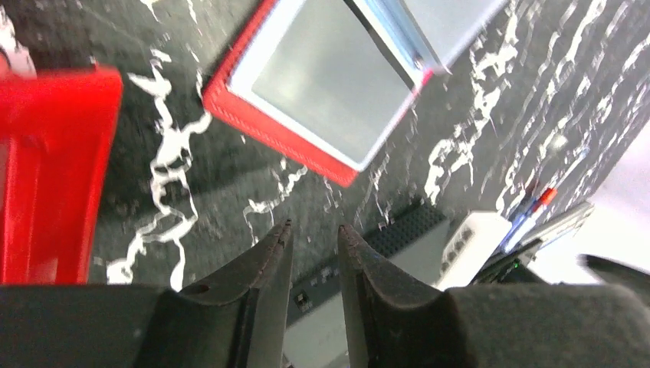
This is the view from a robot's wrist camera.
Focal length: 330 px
Q1. Estimate how far the surface at column 57, row 17 lies from the surface at column 456, row 211 in the physical scene.
A1. 32.0 cm.

Q2. Estimate how far the surface at column 170, row 248 lies from the surface at column 409, row 58 in the physical scene.
A2. 15.4 cm.

Q3. Estimate how far the surface at column 162, row 103 lies from the surface at column 248, row 274 in the physical scene.
A3. 7.8 cm.

Q4. Checking: how far is the surface at column 409, row 58 from my camera right now?
A4. 16.9 cm.

Q5. I want to know how far the surface at column 456, row 211 is from the camera.
A5. 32.4 cm.

Q6. 7 cm — is the surface at column 170, row 248 closer than that to the camera? True or false?
A6. False.

Q7. How far from the camera would you say the surface at column 162, row 103 is?
A7. 12.4 cm.

